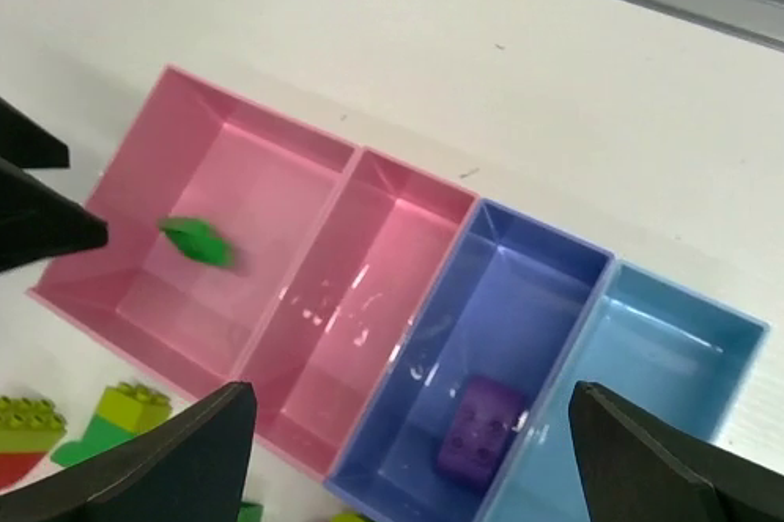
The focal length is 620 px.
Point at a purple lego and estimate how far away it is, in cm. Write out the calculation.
Position in the image: (477, 423)
Edges: (458, 481), (501, 385)
Size in the image = sqrt((501 - 458)^2 + (481 - 385)^2) = 105 px
Physical size ≈ 5.9 cm
Depth = focal length * physical size / size in the image = 620 * 5.9 / 105 = 34.8 cm
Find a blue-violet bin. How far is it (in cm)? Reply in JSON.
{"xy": [529, 316], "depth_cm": 36.9}
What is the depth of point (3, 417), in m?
0.382
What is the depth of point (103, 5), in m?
0.506
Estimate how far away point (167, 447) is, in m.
0.101
